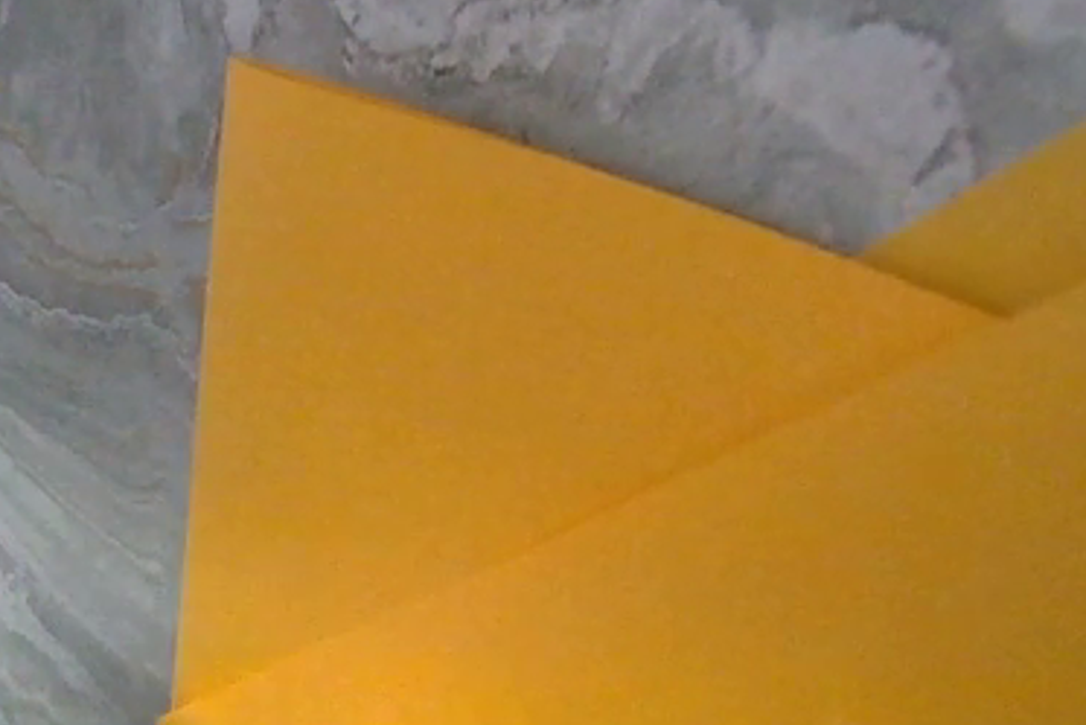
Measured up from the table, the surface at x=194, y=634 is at 0.0 inches.
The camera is 2.5 inches above the table.
